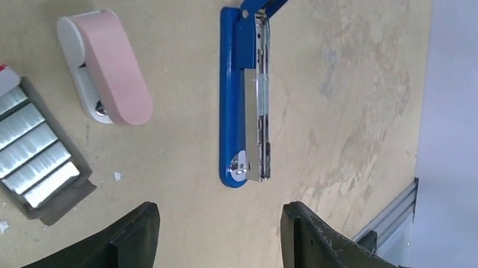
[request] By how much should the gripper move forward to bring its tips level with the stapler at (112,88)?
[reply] roughly 0.073 m
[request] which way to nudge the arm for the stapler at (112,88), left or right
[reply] left
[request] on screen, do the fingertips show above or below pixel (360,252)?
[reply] above
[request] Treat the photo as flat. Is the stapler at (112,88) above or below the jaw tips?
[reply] above
